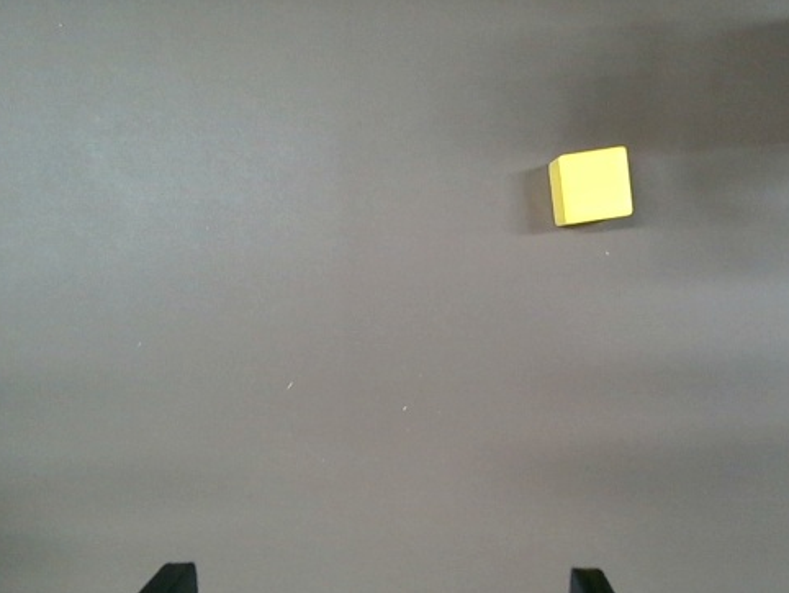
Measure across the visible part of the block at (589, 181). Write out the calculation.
Actual size ≈ 5.0 cm
Edge pixels: (585, 152), (595, 222)
Apparent size = √((595 − 585)² + (222 − 152)²) = 71 px
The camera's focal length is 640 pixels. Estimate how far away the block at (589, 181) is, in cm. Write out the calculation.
Depth = focal length × actual size ÷ apparent size = 640 × 5.0 ÷ 71 = 45.1 cm
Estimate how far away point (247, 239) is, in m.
0.521
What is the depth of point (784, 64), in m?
0.493
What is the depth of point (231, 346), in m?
0.536
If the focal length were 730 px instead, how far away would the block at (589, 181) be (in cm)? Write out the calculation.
Depth = focal length × actual size ÷ apparent size = 730 × 5.0 ÷ 71 = 51.4 cm
